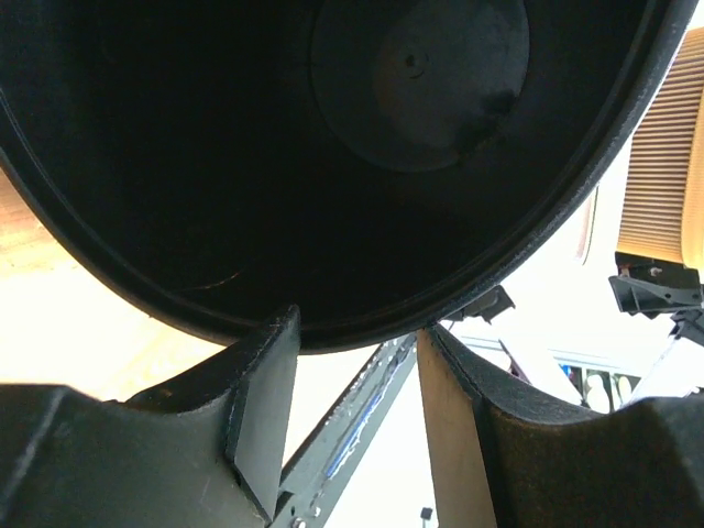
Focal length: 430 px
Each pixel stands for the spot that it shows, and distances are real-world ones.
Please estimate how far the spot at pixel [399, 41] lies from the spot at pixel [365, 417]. 19.4 inches
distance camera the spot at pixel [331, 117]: 7.9 inches
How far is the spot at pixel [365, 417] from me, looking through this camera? 22.6 inches
